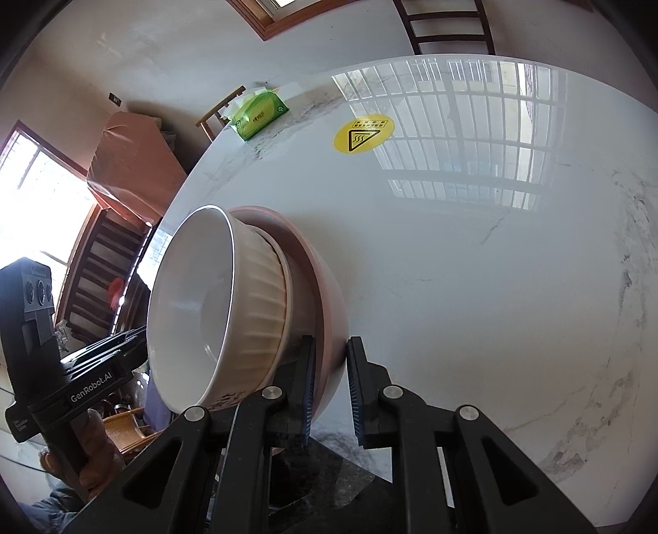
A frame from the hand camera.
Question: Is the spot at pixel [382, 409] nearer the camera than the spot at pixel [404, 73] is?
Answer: yes

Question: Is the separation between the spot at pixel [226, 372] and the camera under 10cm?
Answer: yes

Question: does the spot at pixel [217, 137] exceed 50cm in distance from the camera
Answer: yes

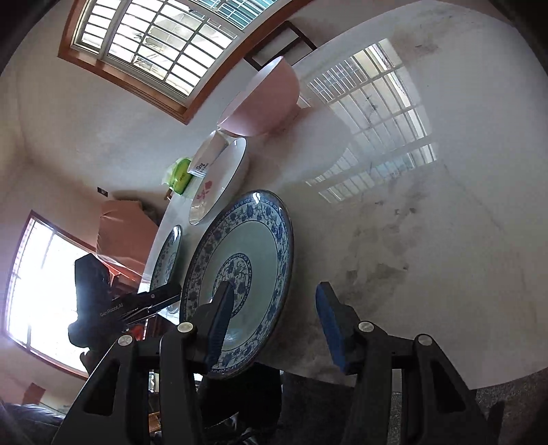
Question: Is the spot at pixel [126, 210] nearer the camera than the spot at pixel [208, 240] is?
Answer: no

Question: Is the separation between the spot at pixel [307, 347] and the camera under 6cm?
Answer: no

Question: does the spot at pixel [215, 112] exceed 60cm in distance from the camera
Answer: yes

